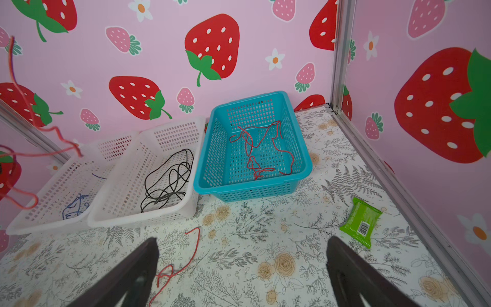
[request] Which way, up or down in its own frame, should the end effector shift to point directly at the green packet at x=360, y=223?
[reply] down
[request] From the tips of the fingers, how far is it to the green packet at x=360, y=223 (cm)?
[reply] 34.6 centimeters
